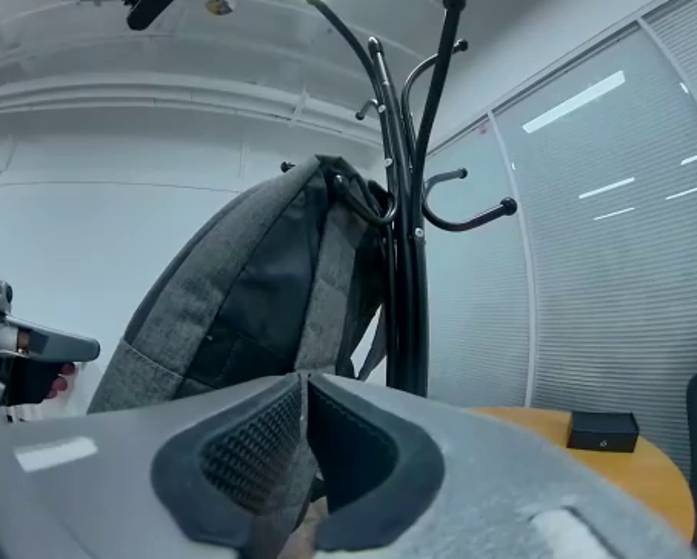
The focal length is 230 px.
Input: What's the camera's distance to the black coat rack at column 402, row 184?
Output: 0.28 m
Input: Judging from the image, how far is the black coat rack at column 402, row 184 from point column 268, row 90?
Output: 1.69 m
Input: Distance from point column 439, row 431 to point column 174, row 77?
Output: 1.97 m
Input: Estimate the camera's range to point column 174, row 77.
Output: 0.93 m
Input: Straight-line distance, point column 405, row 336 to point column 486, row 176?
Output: 1.50 m
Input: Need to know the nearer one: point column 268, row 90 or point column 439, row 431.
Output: Point column 439, row 431
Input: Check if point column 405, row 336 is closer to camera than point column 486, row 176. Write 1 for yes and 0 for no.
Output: 1
